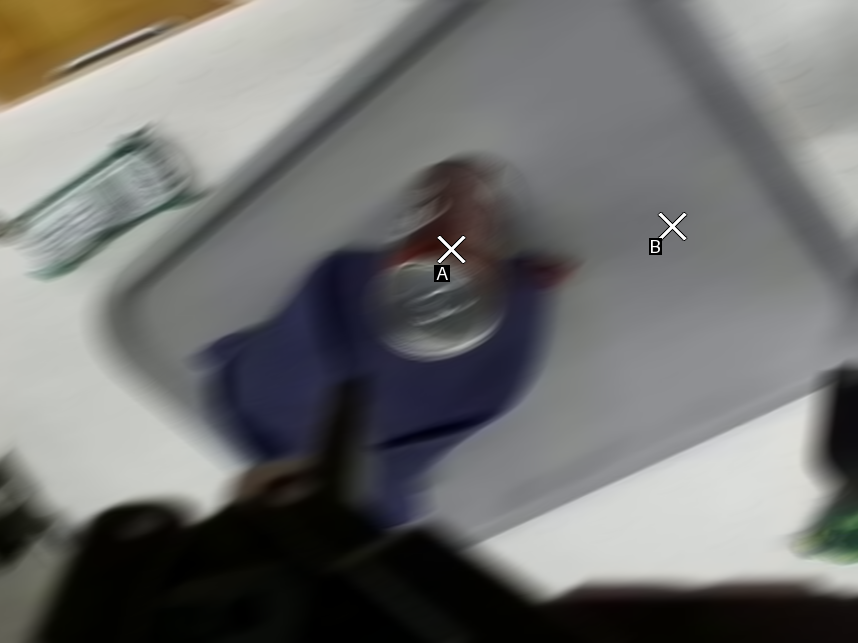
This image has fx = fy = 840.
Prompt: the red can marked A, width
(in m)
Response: roughly 0.052 m

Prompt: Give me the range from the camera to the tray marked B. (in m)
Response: roughly 0.450 m

